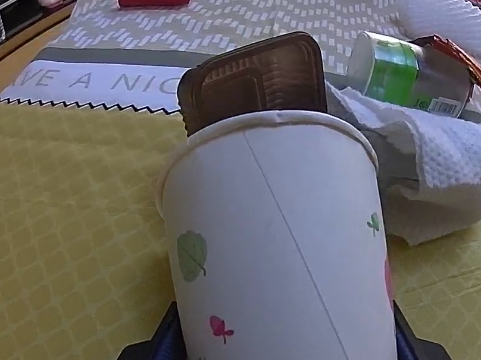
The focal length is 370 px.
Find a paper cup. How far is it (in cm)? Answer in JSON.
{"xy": [281, 269], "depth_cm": 8.1}
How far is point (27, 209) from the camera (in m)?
0.15
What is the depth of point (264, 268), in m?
0.08
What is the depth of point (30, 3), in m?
1.02
